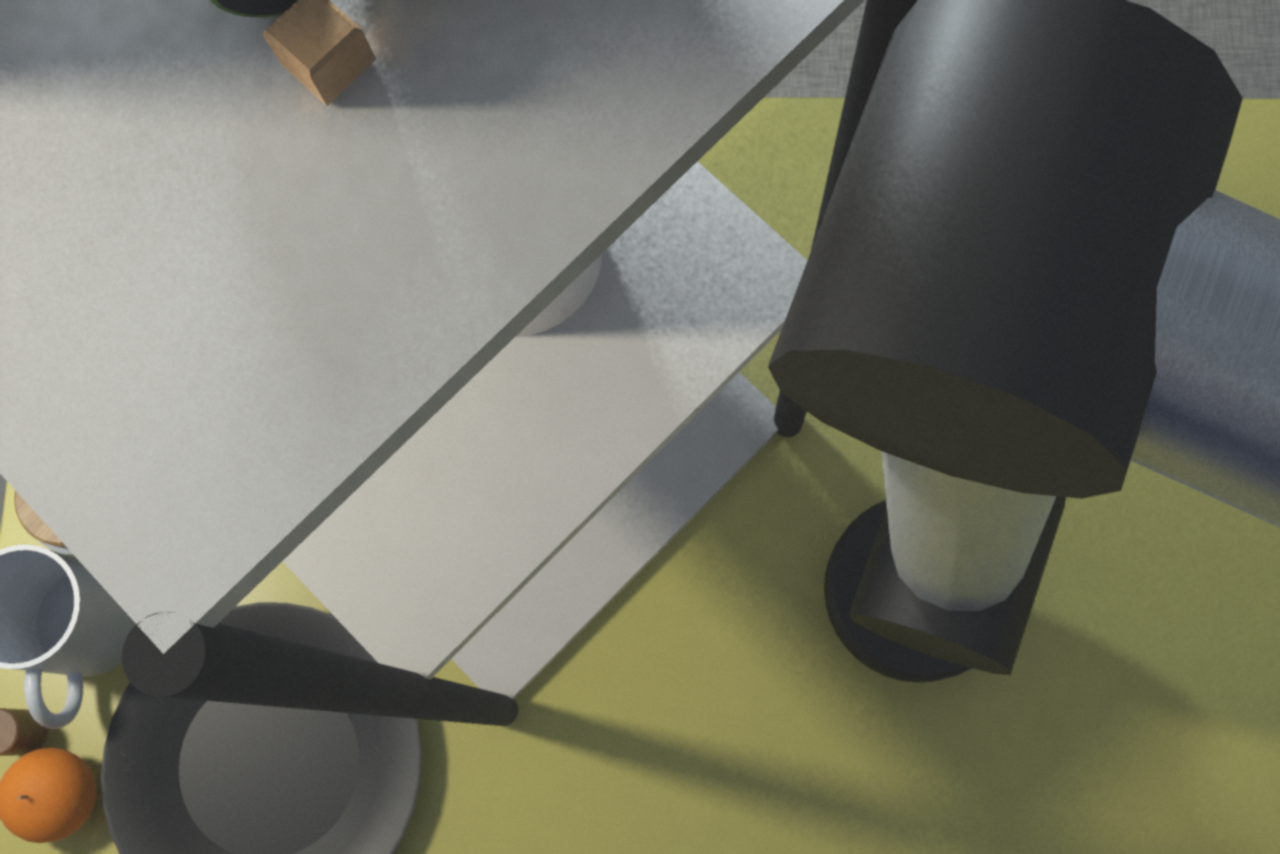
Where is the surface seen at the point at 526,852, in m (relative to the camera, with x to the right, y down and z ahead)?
(-0.076, 0.285, 0.926)

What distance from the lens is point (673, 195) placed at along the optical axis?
69.1 cm

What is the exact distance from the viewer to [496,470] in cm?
66.4

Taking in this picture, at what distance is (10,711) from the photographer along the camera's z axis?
0.92 meters

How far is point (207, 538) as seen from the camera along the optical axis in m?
0.35

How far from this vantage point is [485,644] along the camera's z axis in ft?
3.10

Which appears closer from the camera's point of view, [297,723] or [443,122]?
[443,122]

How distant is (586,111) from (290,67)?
8.1 centimetres

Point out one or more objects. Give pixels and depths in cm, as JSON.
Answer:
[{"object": "block", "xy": [320, 47], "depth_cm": 36.4}, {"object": "plate", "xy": [259, 765], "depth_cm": 94.2}]

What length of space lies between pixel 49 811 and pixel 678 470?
46.9 cm

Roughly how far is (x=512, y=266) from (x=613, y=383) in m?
0.30

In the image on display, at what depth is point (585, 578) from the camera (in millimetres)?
952

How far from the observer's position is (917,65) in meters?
0.35

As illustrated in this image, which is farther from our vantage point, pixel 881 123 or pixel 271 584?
pixel 271 584

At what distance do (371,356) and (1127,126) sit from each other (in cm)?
19.7

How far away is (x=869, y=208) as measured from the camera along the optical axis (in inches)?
13.49

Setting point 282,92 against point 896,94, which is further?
point 282,92

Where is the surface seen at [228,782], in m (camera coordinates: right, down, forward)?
(-0.280, 0.242, 0.941)
